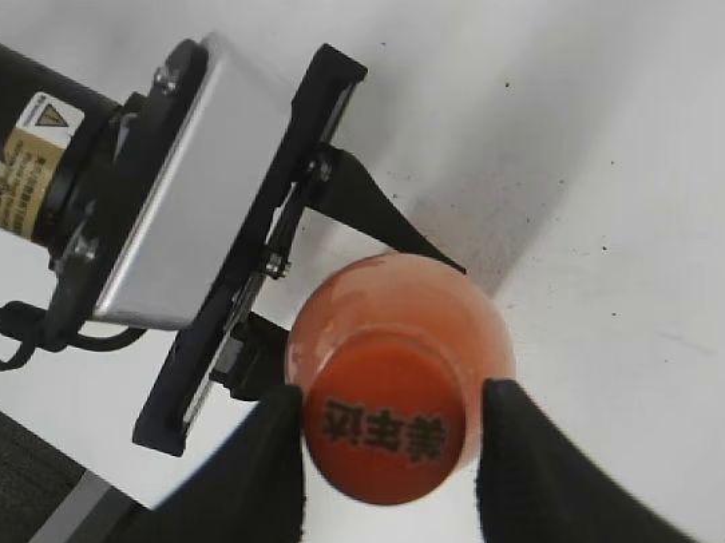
Q: Would the gripper have to move left or right to meet the label at (47, 123)?
A: left
Q: How far are you from the bottle? Measure from the fingertips.
A: 1.7 centimetres
Q: What is the Euclidean distance from the gripper fingertips to the orange cap?
A: 0.9 centimetres
Q: In the direction the gripper is pointing, how far off is the label at (47, 123)?
A: 10.9 centimetres
